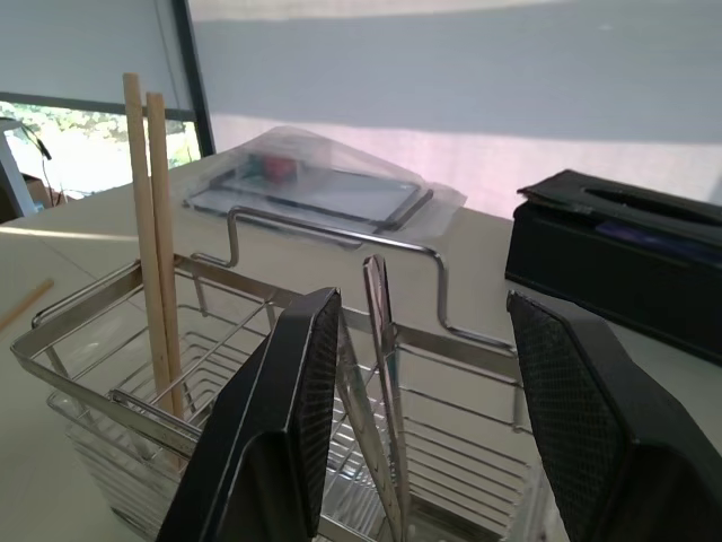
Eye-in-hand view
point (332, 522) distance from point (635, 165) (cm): 68.8
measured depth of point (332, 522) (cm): 10.4
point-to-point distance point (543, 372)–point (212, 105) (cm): 106.5
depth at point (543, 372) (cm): 8.2
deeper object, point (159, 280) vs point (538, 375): point (159, 280)
